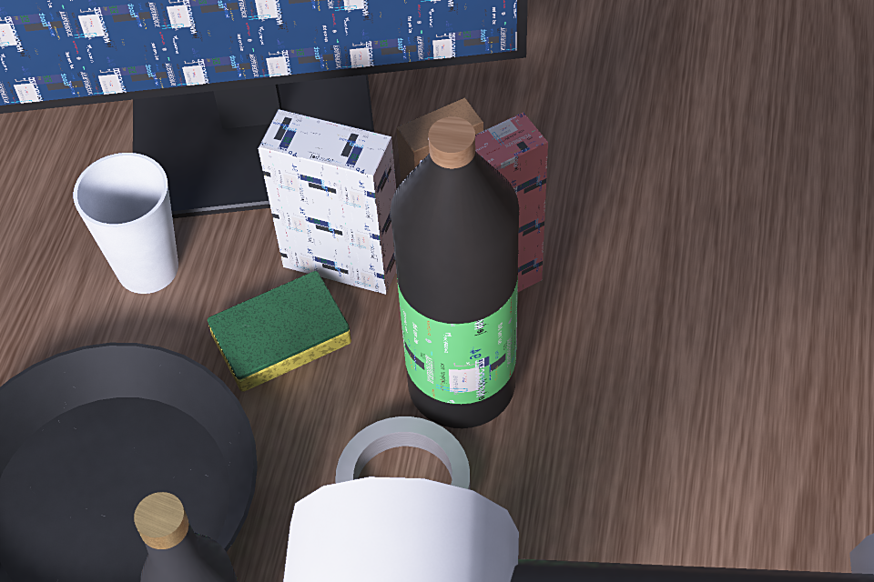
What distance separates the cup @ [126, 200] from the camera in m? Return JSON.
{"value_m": 1.23}
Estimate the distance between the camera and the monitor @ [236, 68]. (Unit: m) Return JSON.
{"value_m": 1.26}
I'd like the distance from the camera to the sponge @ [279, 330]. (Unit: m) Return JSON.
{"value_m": 1.20}
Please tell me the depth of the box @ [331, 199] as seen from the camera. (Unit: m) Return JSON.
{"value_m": 1.15}
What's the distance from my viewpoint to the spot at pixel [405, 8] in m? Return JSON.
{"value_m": 1.23}
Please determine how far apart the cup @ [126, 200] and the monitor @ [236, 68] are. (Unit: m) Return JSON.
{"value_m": 0.15}
